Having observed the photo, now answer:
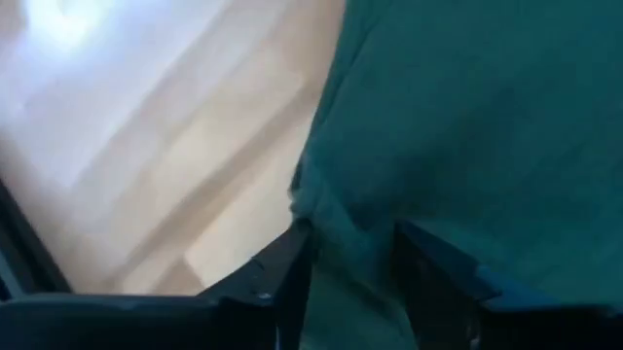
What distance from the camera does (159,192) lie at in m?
0.171

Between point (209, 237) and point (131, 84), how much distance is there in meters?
0.106

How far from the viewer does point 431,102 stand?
133 mm

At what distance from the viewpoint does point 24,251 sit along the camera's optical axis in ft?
0.556

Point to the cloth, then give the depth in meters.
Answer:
(467,127), 0.129 meters

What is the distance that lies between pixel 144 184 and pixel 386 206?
0.132 m

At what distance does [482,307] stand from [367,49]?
0.398 ft

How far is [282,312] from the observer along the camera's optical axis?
0.214ft

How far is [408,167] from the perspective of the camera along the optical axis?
0.428ft

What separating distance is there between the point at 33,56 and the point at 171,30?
0.342 ft

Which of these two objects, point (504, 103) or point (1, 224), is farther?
point (1, 224)

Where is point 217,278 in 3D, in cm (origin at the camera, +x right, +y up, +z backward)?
(-4.8, -5.0, -15.7)

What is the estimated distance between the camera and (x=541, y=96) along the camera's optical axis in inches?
4.93

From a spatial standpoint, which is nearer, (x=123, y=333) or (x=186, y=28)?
(x=123, y=333)

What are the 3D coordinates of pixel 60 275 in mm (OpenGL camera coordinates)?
(-141, -54, -173)

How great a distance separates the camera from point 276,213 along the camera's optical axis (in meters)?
0.155

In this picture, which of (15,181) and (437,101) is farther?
(15,181)

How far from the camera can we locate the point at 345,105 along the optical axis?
141 millimetres
